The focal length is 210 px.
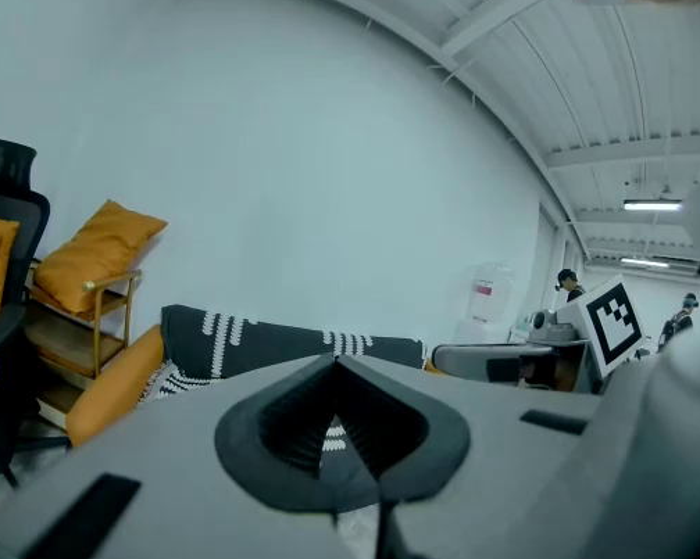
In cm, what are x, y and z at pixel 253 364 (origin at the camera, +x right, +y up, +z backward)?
(-43.6, -40.1, -88.6)

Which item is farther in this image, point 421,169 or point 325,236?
point 421,169

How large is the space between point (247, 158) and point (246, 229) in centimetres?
33.9

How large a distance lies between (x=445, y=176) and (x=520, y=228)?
1.269 m

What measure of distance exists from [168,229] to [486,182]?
2.225m

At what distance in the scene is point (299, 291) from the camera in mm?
1016

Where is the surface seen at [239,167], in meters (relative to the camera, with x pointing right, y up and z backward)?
(-0.501, 0.510, -0.793)

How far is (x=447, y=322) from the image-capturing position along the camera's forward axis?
1526 millimetres

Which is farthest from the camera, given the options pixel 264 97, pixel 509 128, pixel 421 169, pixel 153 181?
pixel 509 128

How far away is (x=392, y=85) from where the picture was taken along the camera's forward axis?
3.399ft

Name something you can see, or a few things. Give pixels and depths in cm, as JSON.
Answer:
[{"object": "blanket", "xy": [247, 337], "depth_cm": 88.3}]

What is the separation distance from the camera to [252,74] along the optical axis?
70.2 centimetres

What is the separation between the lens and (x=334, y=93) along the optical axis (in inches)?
35.47

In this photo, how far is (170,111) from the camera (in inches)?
22.95

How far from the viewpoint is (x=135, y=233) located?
52.9 centimetres

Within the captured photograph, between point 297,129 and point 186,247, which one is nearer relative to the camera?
point 186,247

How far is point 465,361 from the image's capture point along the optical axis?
16.6cm

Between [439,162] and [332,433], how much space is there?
165.1cm
